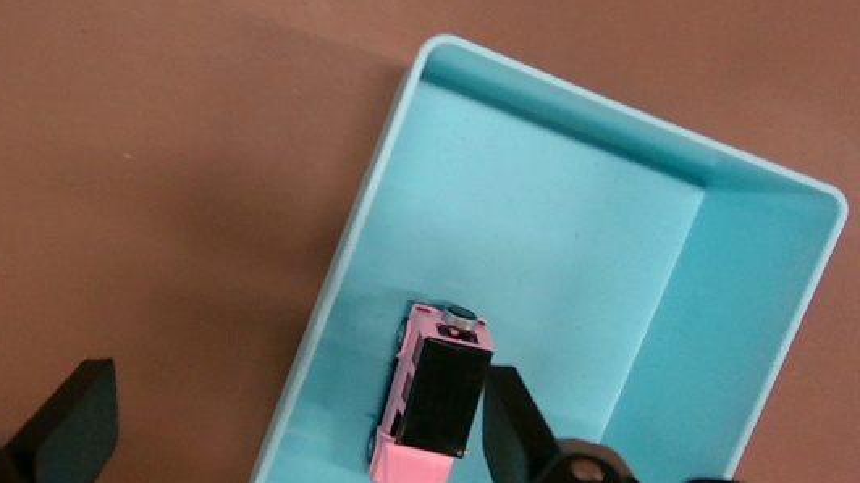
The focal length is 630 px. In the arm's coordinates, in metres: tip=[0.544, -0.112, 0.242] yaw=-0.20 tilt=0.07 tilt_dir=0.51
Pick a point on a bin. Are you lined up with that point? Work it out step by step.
Bin: at (358, 215)
Going straight down, the gripper lands at: (305, 219)
Gap right in the picture ~ 0.026 m
Gap up in the picture ~ 0.019 m
Picture right, in the arm's axes = (cos(yaw), sin(yaw)) = (cos(-0.20), sin(-0.20)) = (0.980, -0.199)
Picture up, in the arm's axes = (-sin(yaw), cos(yaw)) = (0.199, 0.980)
Move = gap right * picture right + gap up * picture up = 0.026 * (0.980, -0.199) + 0.019 * (0.199, 0.980) = (0.029, 0.013) m
New position = tip + move = (0.544, -0.112) + (0.029, 0.013) = (0.573, -0.099) m
Distance to move = sqrt(0.029**2 + 0.013**2) = 0.032 m
Lined up (within 0.02 m)? 0.032 >= 0.02, so no
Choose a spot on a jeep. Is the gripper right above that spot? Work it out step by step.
Jeep: at (434, 422)
Going straight down, the gripper lands at: (305, 219)
Gap right in the picture ~ 0.073 m
Gap up in the picture ~ -0.114 m
Picture right, in the arm's axes = (cos(yaw), sin(yaw)) = (cos(-0.20), sin(-0.20)) = (0.980, -0.199)
Picture up, in the arm's axes = (-sin(yaw), cos(yaw)) = (0.199, 0.980)
Move = gap right * picture right + gap up * picture up = 0.073 * (0.980, -0.199) + (-0.114) * (0.199, 0.980) = (0.049, -0.126) m
New position = tip + move = (0.544, -0.112) + (0.049, -0.126) = (0.593, -0.238) m
Distance to move = sqrt(0.049**2 + (-0.126)**2) = 0.135 m
Lined up (within 0.02 m)? 0.135 >= 0.02, so no
